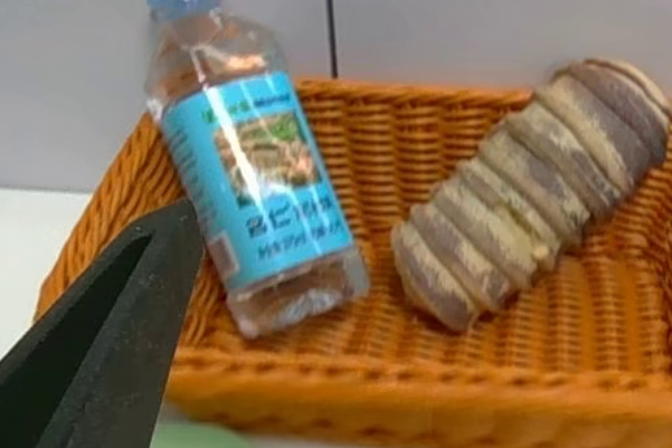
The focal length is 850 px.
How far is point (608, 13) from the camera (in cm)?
40.4
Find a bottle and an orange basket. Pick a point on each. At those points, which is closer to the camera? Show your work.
Bottle: at (226, 112), depth: about 35.8 cm
Orange basket: at (654, 346), depth: about 40.1 cm
Compare the depths: 35.8 < 40.1
Answer: bottle
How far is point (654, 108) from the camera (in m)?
0.39
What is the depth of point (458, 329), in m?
0.40
